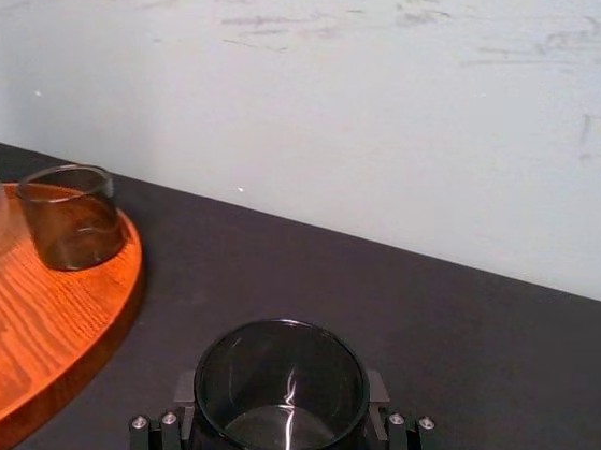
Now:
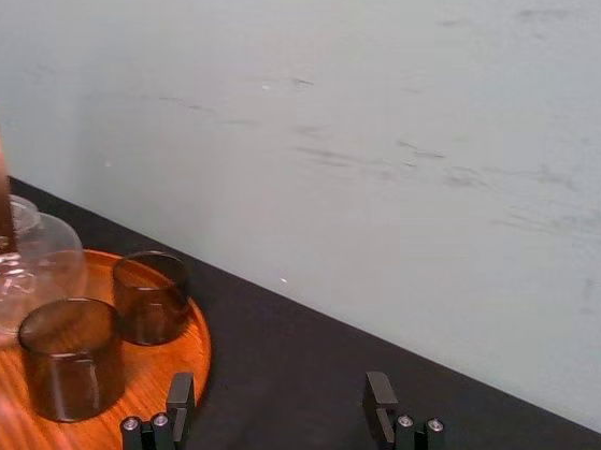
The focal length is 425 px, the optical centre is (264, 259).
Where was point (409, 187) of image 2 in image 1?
[357, 41]
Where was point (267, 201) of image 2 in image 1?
[205, 97]
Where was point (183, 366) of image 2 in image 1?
[112, 286]
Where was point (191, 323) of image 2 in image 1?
[126, 241]
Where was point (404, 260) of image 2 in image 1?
[365, 137]
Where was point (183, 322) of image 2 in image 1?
[118, 242]
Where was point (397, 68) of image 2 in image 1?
out of view
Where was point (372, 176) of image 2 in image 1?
[314, 37]
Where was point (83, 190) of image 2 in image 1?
[21, 130]
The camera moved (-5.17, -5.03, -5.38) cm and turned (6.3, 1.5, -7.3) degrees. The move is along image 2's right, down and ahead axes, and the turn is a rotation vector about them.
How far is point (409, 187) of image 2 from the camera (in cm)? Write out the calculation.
In image 1: (357, 41)
Lens distortion: small
Corrected for the turn = (357, 41) rotated by (-6.3, -1.5, 7.3) degrees = (364, 110)
Parallax in y = 110 − 187 = -77 px
Pixels from centre = 110 − 259 = -149 px
Depth = (focal length × move down − pixels from centre × move ahead) ÷ parallax = (425 × (-5.03) − (-149) × (-5.38)) ÷ (-77) = (-2137.75 − 801.62) ÷ (-77) = -2939.37 ÷ (-77) = 38.2 cm
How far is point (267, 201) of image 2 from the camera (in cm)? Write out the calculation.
In image 1: (205, 97)
Lens distortion: small
Corrected for the turn = (205, 97) rotated by (-6.3, -1.5, 7.3) degrees = (213, 141)
Parallax in y = 141 − 201 = -60 px
Pixels from centre = 141 − 259 = -118 px
Depth = (focal length × move down − pixels from centre × move ahead) ÷ parallax = (425 × (-5.03) − (-118) × (-5.38)) ÷ (-60) = (-2137.75 − 634.84) ÷ (-60) = -2772.59 ÷ (-60) = 46.2 cm
